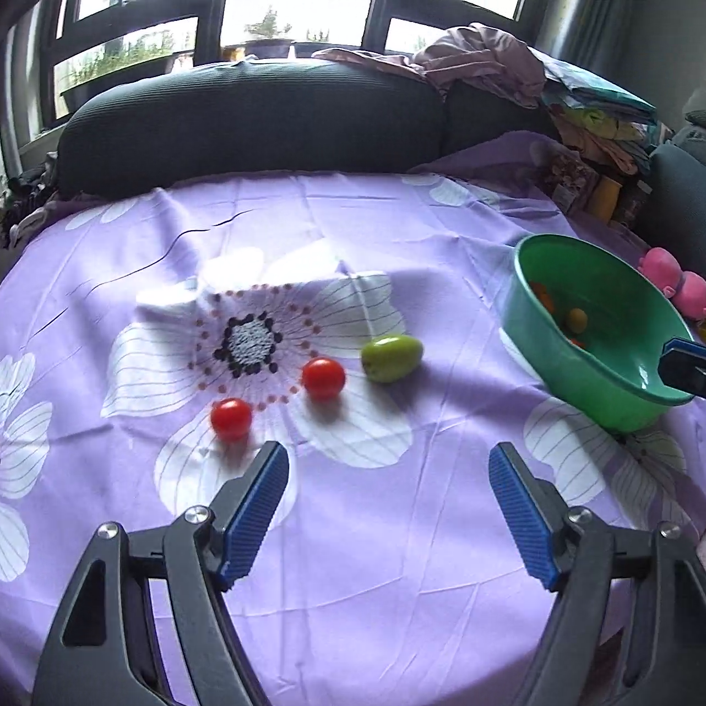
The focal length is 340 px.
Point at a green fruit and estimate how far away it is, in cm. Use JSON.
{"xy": [392, 358], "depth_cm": 22.4}
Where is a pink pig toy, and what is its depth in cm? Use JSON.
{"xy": [678, 281], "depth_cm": 44.6}
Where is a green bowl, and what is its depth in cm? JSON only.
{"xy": [585, 380], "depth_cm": 19.0}
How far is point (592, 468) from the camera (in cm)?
18.0
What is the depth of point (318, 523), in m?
0.168
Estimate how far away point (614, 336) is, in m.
0.309
